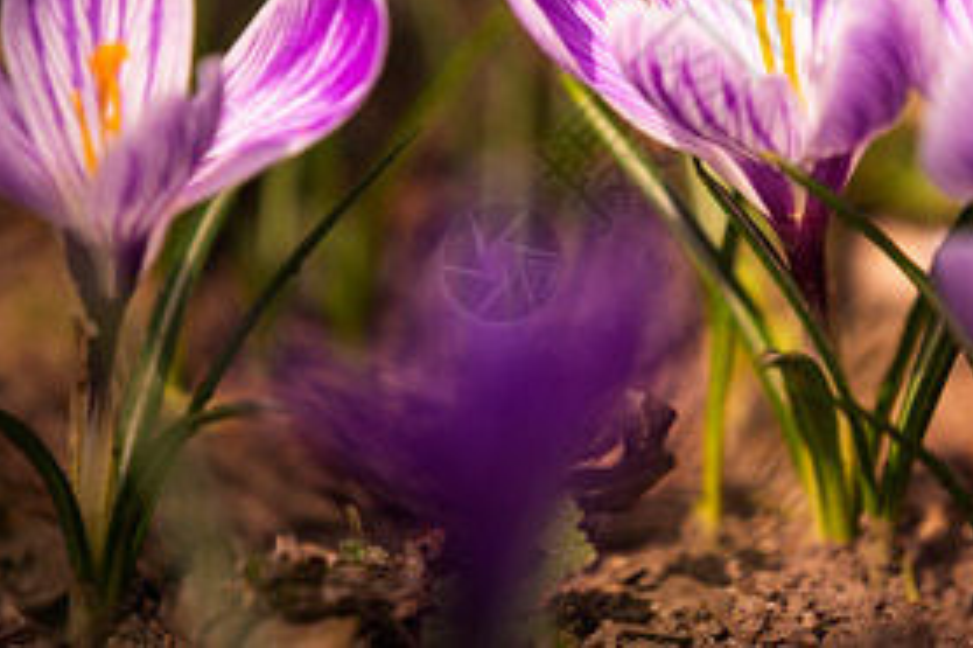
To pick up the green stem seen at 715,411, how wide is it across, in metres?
0.003 metres
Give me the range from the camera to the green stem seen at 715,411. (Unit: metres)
0.441 metres
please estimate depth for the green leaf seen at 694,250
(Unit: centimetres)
39.8 centimetres
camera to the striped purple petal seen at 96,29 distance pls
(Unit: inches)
15.1 inches
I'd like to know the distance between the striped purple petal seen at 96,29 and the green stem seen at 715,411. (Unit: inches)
4.7 inches
